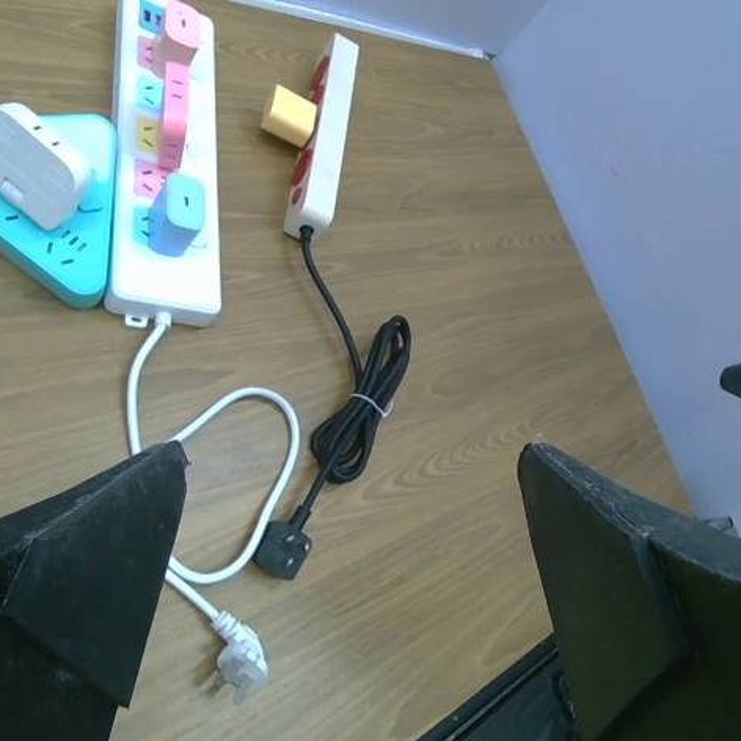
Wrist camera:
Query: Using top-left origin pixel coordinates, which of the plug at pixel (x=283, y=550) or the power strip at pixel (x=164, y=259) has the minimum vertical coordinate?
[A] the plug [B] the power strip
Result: [B] the power strip
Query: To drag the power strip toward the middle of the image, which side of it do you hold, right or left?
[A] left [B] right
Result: [B] right
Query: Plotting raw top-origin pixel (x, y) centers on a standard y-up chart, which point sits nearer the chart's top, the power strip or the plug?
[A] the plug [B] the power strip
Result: [A] the plug
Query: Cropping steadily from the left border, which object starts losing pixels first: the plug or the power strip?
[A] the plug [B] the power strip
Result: [B] the power strip
